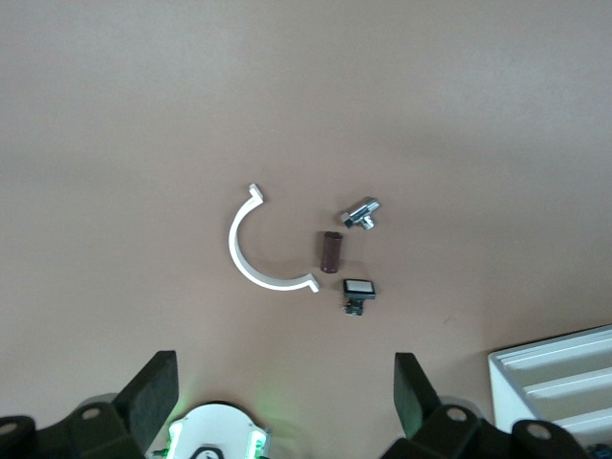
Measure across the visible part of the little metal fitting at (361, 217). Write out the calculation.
Real span ≈ 5.6 cm
Endpoints: (348, 227), (378, 206)
Span in pixels = √((378 - 348)² + (227 - 206)²) = 37 px
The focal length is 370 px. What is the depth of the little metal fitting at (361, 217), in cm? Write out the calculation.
Depth = focal length · real span / span in pixels = 370 · 5.6 / 37 = 56.0 cm
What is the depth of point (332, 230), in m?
0.59
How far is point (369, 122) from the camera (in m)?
0.53
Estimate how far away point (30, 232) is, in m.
0.58
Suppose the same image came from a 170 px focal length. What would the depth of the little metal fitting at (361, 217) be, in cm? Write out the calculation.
Depth = focal length · real span / span in pixels = 170 · 5.6 / 37 = 25.7 cm
